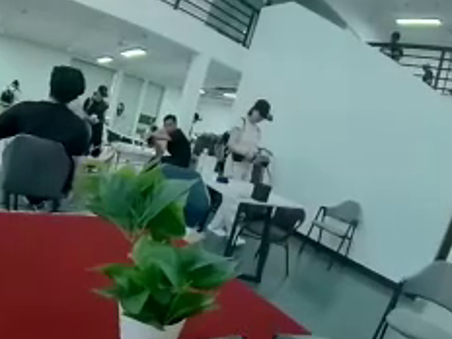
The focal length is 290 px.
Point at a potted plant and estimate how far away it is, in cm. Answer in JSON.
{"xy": [168, 283], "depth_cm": 37.8}
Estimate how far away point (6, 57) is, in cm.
398.3
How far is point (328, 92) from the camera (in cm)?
370.6
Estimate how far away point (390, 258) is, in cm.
325.0
